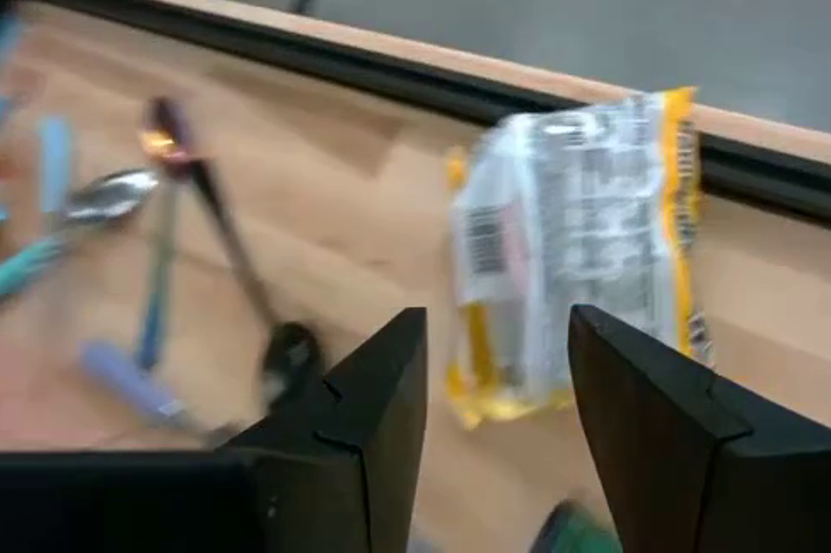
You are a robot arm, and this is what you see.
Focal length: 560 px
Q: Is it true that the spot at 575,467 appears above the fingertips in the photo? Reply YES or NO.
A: NO
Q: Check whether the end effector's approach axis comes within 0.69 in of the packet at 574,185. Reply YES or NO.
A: NO
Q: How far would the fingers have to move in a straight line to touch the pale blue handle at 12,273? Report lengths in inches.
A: 16.6 in
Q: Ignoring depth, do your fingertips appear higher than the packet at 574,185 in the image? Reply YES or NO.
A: NO
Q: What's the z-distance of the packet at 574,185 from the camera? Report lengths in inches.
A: 8.8 in
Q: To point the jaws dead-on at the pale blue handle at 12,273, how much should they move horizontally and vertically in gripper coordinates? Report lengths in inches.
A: 12.6 in to the left / 3.9 in down
